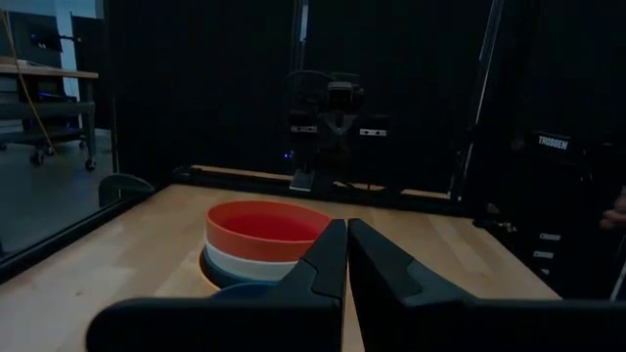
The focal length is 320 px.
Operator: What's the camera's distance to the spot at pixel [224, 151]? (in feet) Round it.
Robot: 4
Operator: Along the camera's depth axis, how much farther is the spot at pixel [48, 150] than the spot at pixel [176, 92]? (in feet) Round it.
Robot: 6
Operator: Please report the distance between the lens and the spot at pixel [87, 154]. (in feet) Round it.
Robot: 11
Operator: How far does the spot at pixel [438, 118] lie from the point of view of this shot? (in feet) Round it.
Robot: 4
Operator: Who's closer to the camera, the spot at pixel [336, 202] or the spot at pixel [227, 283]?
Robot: spot at pixel [227, 283]
